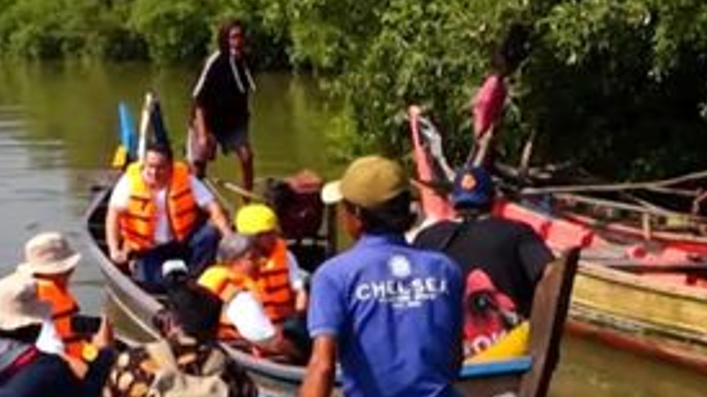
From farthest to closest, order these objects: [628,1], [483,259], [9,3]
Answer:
[9,3]
[628,1]
[483,259]

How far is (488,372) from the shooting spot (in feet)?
19.8

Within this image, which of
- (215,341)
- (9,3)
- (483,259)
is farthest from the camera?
(9,3)

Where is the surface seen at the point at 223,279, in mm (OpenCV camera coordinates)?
(-715, 447, 7471)

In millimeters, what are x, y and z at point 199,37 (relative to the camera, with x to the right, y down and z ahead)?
(-5014, -5243, 45107)

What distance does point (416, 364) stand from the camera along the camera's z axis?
4779 millimetres

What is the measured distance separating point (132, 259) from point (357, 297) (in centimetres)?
536

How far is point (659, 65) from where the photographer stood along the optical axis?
11.8 metres

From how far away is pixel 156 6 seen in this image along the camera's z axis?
45.6 m

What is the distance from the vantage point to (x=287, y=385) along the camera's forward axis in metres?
7.04

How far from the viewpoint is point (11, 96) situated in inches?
1499

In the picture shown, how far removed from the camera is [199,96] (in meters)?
12.9

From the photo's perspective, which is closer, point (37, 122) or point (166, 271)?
point (166, 271)

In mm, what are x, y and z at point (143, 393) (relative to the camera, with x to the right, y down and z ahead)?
(-911, 844, 5867)

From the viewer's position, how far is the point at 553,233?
11027 mm

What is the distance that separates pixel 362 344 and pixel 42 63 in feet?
173

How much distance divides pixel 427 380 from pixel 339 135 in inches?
602

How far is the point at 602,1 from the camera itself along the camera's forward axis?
11.9 m

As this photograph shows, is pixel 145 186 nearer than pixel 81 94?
Yes

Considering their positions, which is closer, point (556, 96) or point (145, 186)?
point (145, 186)

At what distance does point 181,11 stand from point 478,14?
31558 mm

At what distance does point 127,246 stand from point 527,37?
220 inches

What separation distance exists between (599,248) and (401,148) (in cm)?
670
